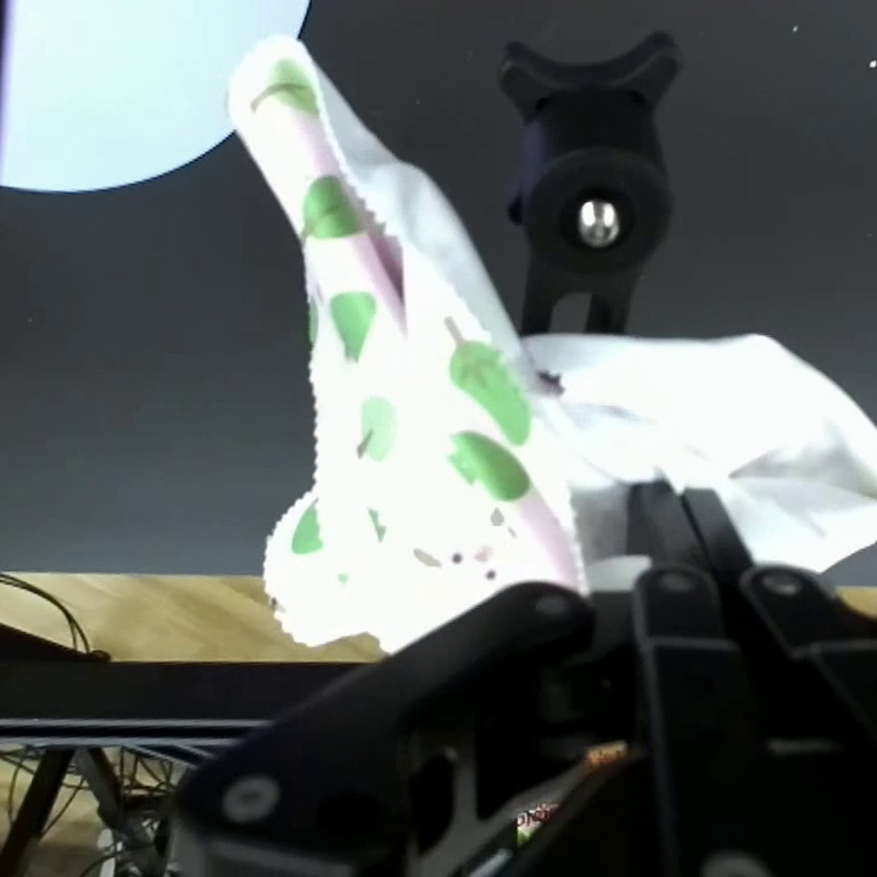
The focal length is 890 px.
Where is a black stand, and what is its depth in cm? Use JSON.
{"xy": [597, 171], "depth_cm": 14.3}
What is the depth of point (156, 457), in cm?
50.7
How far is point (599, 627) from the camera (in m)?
0.12
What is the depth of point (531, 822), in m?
0.12
